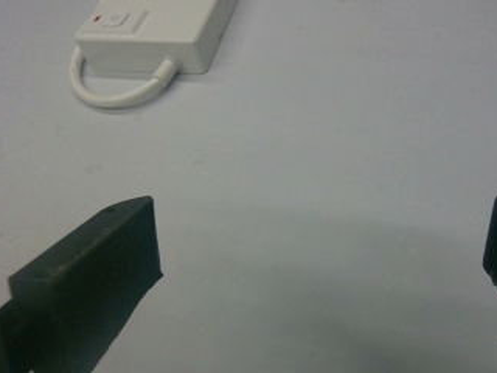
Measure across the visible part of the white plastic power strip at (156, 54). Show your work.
Actual size ≈ 10.2 cm
Edges: (73, 54), (213, 54)
Size in pixels = 213 - 73 = 140 px
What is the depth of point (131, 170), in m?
0.185
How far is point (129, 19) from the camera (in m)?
0.226
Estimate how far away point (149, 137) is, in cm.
19.9
